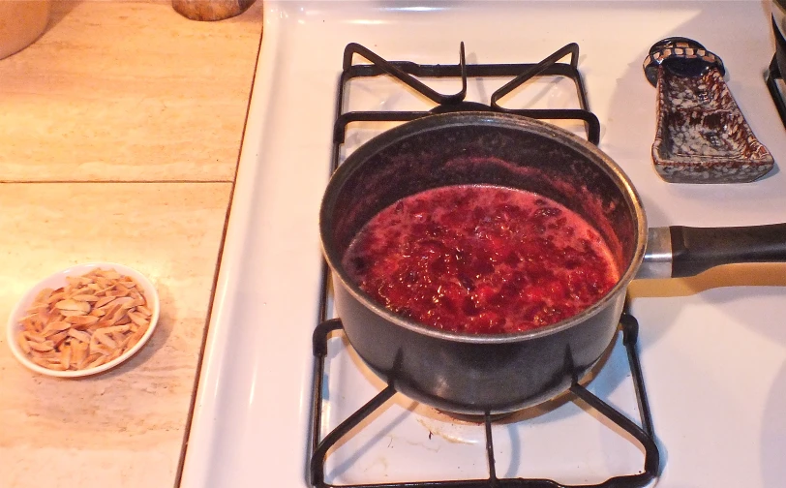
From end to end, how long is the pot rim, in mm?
193 mm
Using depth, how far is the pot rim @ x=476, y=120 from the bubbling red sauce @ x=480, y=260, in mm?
88 mm
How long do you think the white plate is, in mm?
99 mm
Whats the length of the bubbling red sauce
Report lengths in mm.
168 mm
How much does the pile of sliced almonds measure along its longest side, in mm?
83 mm
